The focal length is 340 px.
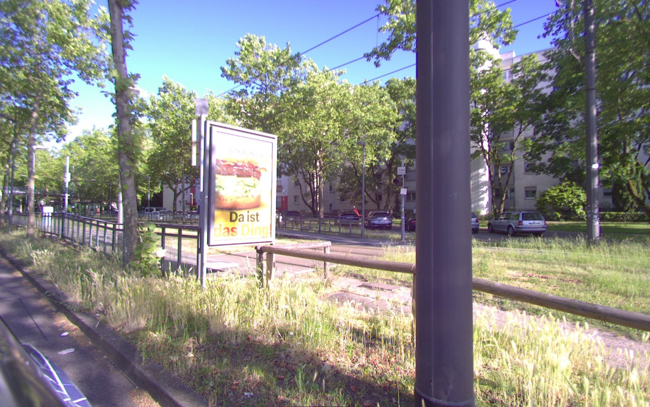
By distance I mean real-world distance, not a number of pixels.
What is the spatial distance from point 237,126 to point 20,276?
20.6ft

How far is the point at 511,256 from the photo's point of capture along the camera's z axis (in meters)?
9.79

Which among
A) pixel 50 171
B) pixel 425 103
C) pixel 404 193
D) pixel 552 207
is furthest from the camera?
pixel 50 171

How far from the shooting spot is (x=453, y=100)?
6.35 ft

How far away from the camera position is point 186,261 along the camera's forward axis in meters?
9.00

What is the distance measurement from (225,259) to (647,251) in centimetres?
1244

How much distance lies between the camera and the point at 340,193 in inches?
1850

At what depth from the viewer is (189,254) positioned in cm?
1042

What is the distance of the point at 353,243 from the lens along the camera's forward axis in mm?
14531

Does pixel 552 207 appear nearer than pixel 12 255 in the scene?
No

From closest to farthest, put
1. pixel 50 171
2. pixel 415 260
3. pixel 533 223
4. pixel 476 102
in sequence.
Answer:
pixel 476 102 < pixel 415 260 < pixel 533 223 < pixel 50 171

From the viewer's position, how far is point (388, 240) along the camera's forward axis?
15446 mm

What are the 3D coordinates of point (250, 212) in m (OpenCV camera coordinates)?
(-1.20, 0.17, 5.88)

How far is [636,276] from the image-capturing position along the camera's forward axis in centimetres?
707

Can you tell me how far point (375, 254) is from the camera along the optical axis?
36.1 ft

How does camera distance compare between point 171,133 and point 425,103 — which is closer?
point 425,103

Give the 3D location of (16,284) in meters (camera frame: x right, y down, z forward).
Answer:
(-6.08, 1.59, 6.77)

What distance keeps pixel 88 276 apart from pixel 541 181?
42203 mm

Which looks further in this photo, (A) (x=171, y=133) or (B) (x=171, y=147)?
(B) (x=171, y=147)

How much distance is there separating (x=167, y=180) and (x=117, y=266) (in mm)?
50880

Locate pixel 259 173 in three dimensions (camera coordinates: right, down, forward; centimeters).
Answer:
(-108, -51, 605)

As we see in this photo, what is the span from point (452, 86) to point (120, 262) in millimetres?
7507

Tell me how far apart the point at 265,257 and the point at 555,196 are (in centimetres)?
3308
